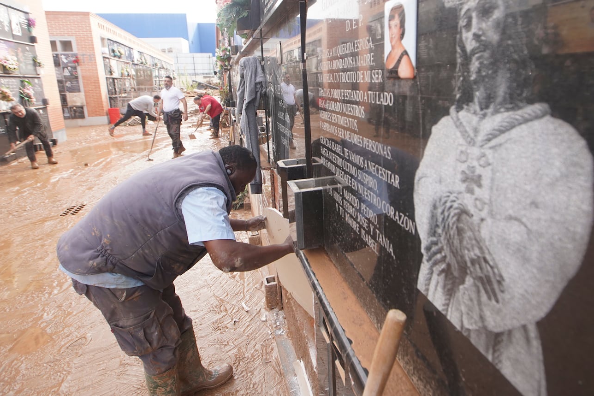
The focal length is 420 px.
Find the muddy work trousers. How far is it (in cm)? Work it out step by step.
Pixel: (142, 321)
Opposite edges: (73, 280), (176, 347)
Size in the image = √((176 − 73)² + (347 − 280)²) = 123 px
True size ≈ 39.0 cm
Depth = focal length × true size / size in the image = 420 × 39.0 / 123 = 133.2 cm
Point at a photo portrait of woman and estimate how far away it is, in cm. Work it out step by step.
Pixel: (397, 47)
Opposite edges: (395, 3), (400, 77)
Size in the image = √((400 − 395)² + (77 − 3)²) = 74 px
True size ≈ 12.5 cm
Depth = focal length × true size / size in the image = 420 × 12.5 / 74 = 70.9 cm
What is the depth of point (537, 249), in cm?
50.5
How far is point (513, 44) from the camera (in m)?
0.52
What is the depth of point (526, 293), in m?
0.52
